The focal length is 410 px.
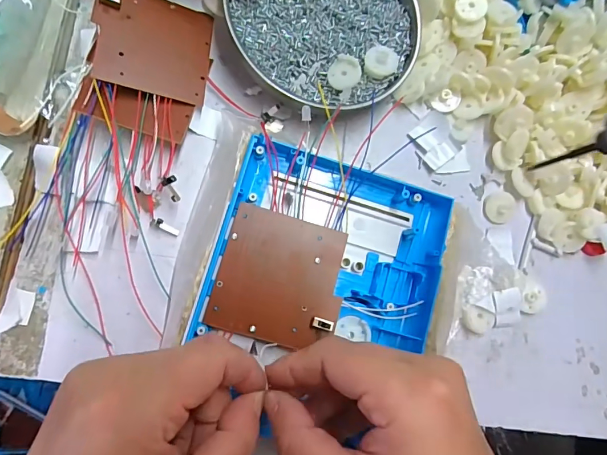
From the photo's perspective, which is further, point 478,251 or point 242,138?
point 478,251

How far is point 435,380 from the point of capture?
16.0 cm

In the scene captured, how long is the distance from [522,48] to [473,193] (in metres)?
0.108

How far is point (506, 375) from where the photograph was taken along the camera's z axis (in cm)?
29.7

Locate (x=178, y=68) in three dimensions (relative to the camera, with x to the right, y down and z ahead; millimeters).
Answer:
(-84, -106, 276)

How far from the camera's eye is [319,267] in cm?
24.5

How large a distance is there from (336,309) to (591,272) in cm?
21.5

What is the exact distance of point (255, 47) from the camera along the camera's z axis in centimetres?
27.9

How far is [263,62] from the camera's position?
0.918ft

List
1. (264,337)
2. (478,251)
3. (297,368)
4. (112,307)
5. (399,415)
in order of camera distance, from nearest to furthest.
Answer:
1. (399,415)
2. (297,368)
3. (264,337)
4. (112,307)
5. (478,251)

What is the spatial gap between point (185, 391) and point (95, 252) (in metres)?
0.145

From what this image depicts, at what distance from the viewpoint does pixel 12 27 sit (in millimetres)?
250

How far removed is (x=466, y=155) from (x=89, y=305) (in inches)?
11.07

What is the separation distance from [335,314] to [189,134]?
15.5 cm

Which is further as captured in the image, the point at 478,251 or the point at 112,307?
the point at 478,251

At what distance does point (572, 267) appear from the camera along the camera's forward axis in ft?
1.031

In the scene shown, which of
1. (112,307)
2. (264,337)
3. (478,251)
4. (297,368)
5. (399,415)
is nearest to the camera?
(399,415)

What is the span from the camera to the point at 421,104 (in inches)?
12.26

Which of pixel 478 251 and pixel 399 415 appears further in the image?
pixel 478 251

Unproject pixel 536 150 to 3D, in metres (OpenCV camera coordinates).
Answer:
(0.171, -0.057, 0.303)

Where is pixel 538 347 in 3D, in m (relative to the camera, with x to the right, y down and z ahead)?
(0.172, 0.088, 0.302)

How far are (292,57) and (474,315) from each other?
22.2 centimetres

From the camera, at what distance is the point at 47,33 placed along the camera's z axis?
26.4 centimetres
